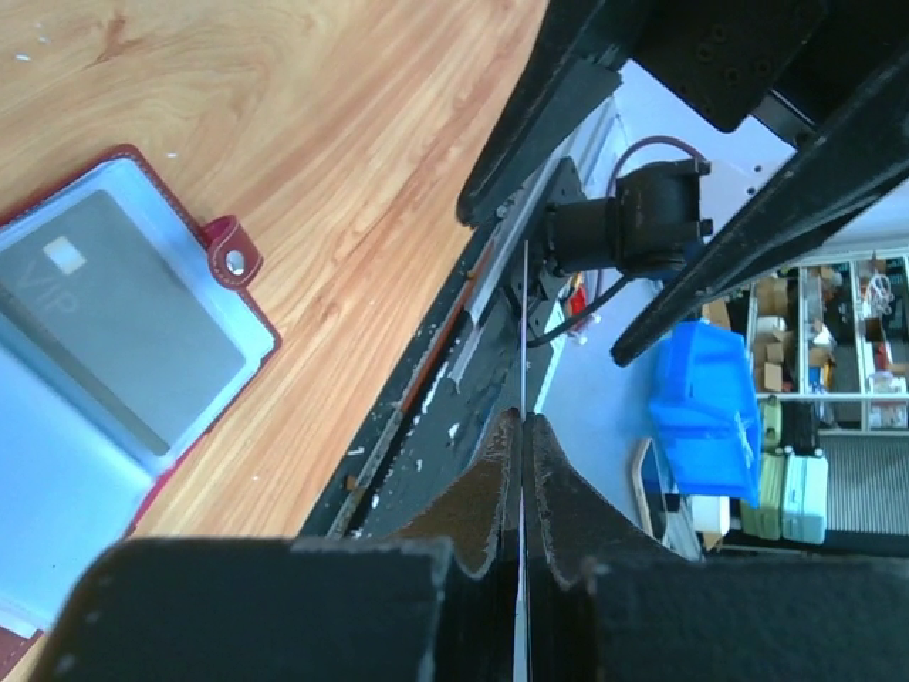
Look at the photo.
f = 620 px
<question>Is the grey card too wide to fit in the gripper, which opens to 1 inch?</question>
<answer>yes</answer>
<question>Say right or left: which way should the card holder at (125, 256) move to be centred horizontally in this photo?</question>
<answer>right</answer>
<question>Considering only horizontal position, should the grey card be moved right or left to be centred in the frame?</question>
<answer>right</answer>
